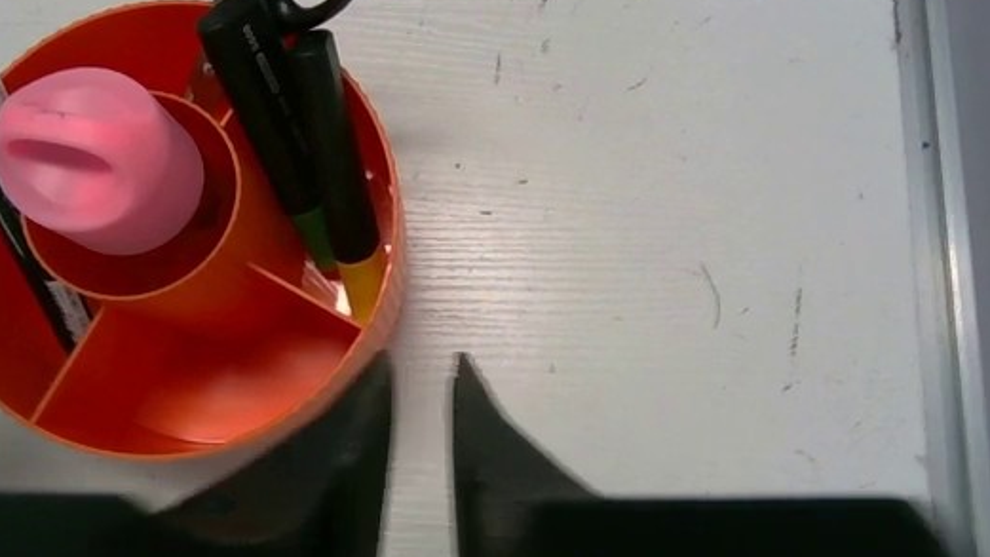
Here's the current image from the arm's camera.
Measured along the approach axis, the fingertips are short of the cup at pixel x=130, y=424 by 0.04 m.
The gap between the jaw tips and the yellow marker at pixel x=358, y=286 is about 0.12 m.
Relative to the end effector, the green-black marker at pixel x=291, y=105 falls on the left.
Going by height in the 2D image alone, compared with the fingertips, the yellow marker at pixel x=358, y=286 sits higher.
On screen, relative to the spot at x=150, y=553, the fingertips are higher.
